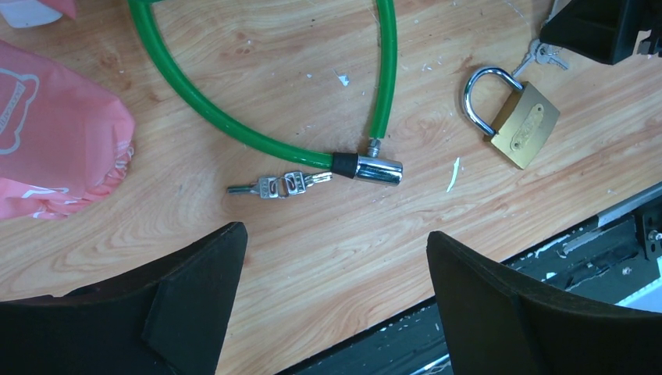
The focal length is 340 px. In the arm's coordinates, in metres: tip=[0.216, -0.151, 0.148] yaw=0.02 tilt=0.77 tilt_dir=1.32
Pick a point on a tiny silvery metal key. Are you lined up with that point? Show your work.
Tiny silvery metal key: pixel (274, 187)
Spot straight below the gripper: (295, 191)
Gap right in the picture ≈ -0.017 m
Gap up in the picture ≈ 0.003 m
Picture right, in the arm's axes = (cos(yaw), sin(yaw)) = (cos(0.02), sin(0.02)) = (1.000, 0.020)
Picture up, in the arm's axes = (-sin(yaw), cos(yaw)) = (-0.020, 1.000)
Move = gap right × picture right + gap up × picture up = -0.017 × (1.000, 0.020) + 0.003 × (-0.020, 1.000) = (-0.017, 0.003) m
New position = tip + move = (0.216, -0.151) + (-0.017, 0.003) = (0.199, -0.148) m
Length of the move = √((-0.017)² + 0.003²) = 0.017 m
Lined up (within 0.02 m)? 0.017 < 0.02, so yes
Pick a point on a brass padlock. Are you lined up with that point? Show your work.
Brass padlock: pixel (517, 133)
Spot straight below the gripper: (295, 191)
Gap right in the picture ≈ 0.203 m
Gap up in the picture ≈ 0.054 m
Picture right, in the arm's axes = (cos(yaw), sin(yaw)) = (cos(0.02), sin(0.02)) = (1.000, 0.020)
Picture up, in the arm's axes = (-sin(yaw), cos(yaw)) = (-0.020, 1.000)
Move = gap right × picture right + gap up × picture up = 0.203 × (1.000, 0.020) + 0.054 × (-0.020, 1.000) = (0.202, 0.058) m
New position = tip + move = (0.216, -0.151) + (0.202, 0.058) = (0.418, -0.093) m
Length of the move = √(0.202² + 0.058²) = 0.210 m
Lined up (within 0.02 m)? 0.210 ≥ 0.02, so no
